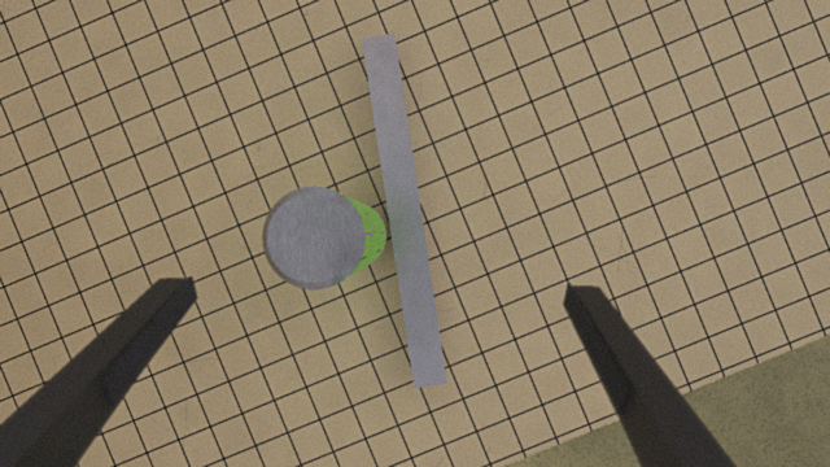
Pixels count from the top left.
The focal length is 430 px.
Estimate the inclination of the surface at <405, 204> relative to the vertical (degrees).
Approximately 90 deg
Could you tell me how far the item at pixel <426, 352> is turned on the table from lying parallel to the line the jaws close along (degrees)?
Approximately 80 deg
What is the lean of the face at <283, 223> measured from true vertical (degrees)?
Approximately 90 deg
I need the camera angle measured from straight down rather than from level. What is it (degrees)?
Approximately 1 deg
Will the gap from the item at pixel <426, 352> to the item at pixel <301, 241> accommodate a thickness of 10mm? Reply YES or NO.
NO
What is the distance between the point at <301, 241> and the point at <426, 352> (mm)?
Approximately 158mm
